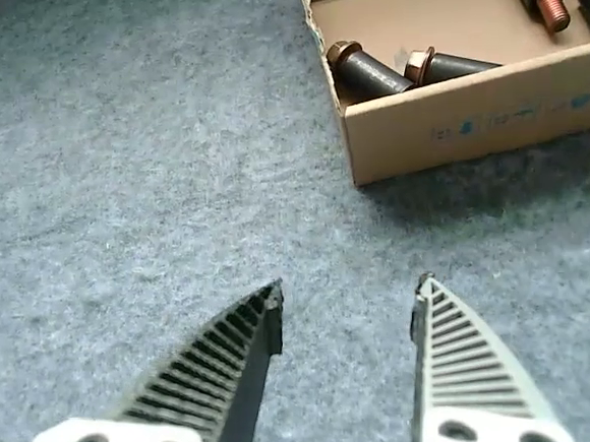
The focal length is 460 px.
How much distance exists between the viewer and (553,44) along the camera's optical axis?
0.703 feet

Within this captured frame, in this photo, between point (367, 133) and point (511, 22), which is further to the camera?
point (511, 22)

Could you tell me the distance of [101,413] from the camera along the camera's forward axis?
7.23 inches

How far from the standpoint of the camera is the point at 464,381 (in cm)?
8.9

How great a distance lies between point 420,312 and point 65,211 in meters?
0.192

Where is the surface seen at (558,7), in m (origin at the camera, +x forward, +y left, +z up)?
(0.209, -0.122, 0.098)

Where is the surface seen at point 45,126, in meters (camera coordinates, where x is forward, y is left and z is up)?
(0.265, 0.141, 0.054)

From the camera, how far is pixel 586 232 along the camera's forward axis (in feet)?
0.571

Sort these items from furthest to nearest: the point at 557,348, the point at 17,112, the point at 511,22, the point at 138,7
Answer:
the point at 138,7, the point at 17,112, the point at 511,22, the point at 557,348

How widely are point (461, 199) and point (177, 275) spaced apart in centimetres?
12.6

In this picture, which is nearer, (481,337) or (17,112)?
(481,337)

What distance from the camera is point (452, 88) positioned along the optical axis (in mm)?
157

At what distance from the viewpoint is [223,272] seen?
200mm

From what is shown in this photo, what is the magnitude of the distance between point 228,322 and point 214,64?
0.618 ft

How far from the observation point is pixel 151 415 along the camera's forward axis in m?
0.084

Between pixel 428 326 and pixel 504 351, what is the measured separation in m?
0.016

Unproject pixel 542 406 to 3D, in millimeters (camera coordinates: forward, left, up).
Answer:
(82, -45, -33)

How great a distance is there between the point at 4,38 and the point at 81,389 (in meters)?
0.252

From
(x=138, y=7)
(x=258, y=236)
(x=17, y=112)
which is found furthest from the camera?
(x=138, y=7)

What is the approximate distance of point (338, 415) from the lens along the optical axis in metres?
0.165

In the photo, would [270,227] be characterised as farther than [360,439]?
Yes

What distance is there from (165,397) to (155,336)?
0.112 m

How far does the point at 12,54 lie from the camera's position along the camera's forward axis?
0.302 metres
